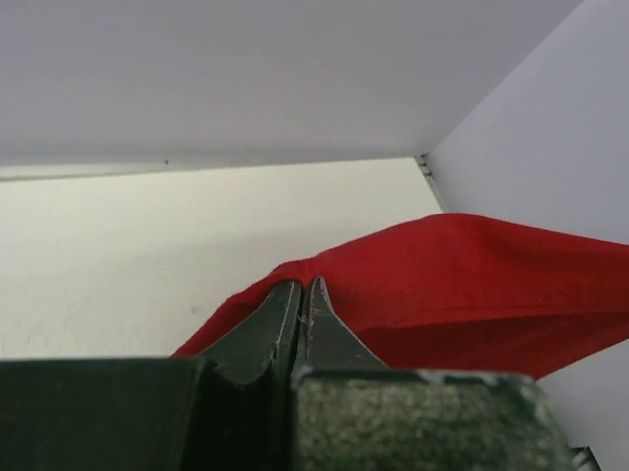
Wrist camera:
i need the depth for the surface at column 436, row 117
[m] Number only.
0.959
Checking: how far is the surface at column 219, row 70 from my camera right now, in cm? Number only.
61.1
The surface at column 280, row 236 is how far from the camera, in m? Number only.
0.781
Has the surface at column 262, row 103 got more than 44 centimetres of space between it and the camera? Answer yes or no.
yes
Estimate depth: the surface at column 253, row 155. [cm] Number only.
84.2
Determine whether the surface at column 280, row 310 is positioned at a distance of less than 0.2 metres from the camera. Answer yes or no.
yes
